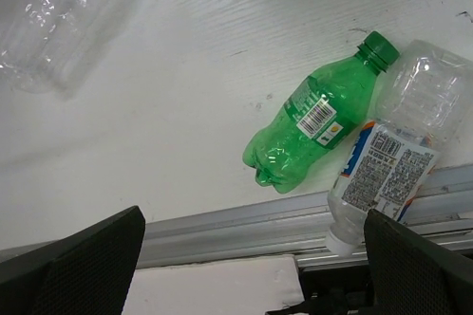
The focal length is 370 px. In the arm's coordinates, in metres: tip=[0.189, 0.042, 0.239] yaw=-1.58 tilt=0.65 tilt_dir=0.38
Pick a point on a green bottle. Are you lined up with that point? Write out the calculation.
Green bottle: pixel (328, 105)
Going straight down, the gripper lands at: (318, 135)
Offset right in the image ~ 0.007 m
Offset up in the image ~ 0.025 m
Image right, in the arm's axes = (cos(yaw), sin(yaw)) = (cos(-1.58), sin(-1.58)) = (-0.009, -1.000)
Image up, in the arm's axes = (-sin(yaw), cos(yaw)) = (1.000, -0.009)
Move = offset right * image right + offset up * image up = 0.007 * (-0.009, -1.000) + 0.025 * (1.000, -0.009) = (0.025, -0.007) m
Target = tip + move = (0.189, 0.042) + (0.025, -0.007) = (0.214, 0.035) m
Length of the move = sqrt(0.025**2 + (-0.007)**2) = 0.026 m
Lined up (within 0.02 m)? 0.026 >= 0.02, so no
